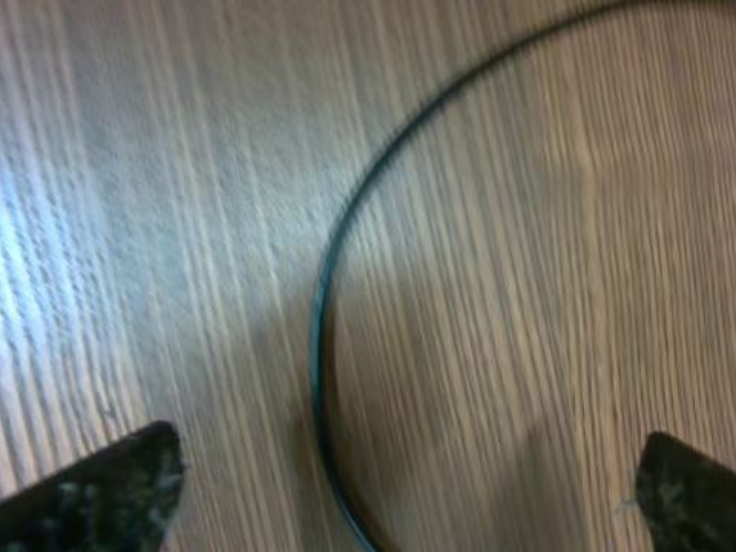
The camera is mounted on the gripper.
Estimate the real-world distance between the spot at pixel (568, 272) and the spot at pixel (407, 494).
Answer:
Roughly 3.2 inches
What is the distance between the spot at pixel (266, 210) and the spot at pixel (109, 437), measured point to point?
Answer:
Roughly 2.8 inches
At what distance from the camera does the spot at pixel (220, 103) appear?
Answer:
Roughly 5.4 inches
